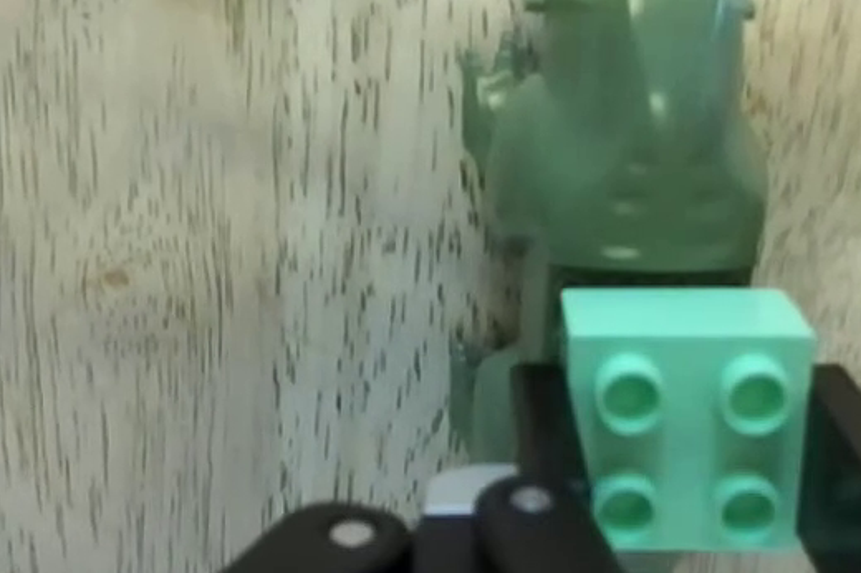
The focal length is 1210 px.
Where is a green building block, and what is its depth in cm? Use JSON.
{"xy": [687, 423], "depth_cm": 15.9}
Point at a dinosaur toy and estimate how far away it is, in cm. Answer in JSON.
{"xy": [648, 57], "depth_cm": 16.9}
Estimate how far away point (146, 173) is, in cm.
21.8
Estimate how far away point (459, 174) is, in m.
0.225
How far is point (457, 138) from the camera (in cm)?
22.3
